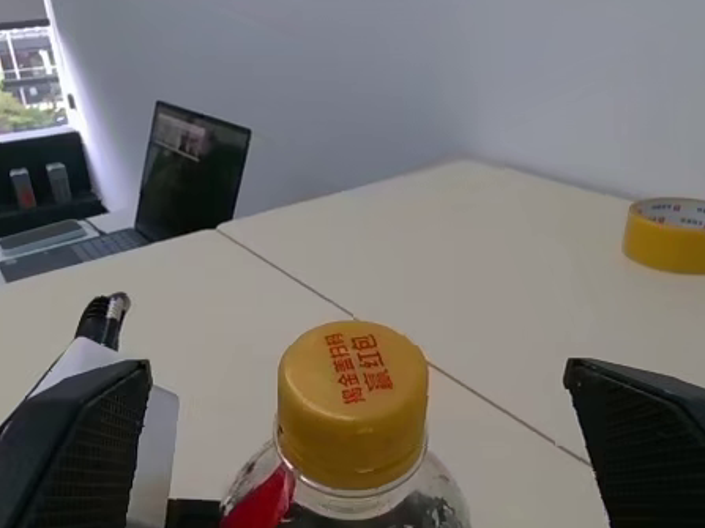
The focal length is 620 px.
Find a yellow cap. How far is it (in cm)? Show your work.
Pixel: (354, 379)
Endpoints: (352, 322), (352, 489)
Span in pixels = 489 − 322 = 167 px
Physical span ≈ 3.2 cm
Depth = focal length × physical span / span in pixels = 620 × 3.2 / 167 = 11.9 cm
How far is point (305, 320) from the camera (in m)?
0.476
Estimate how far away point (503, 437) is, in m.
0.343
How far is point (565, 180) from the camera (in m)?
0.704
